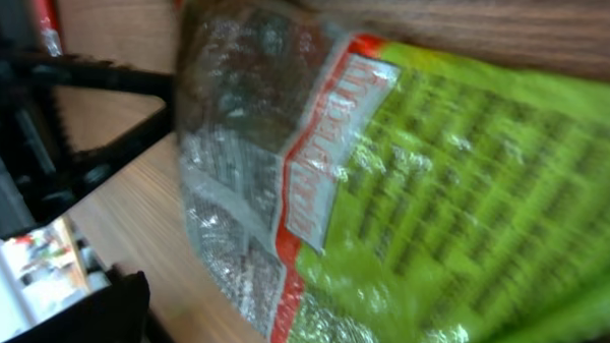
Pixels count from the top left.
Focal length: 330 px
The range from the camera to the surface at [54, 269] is 183.8 cm.
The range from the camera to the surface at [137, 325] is 8.8 cm.
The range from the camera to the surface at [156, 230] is 27.3 cm.
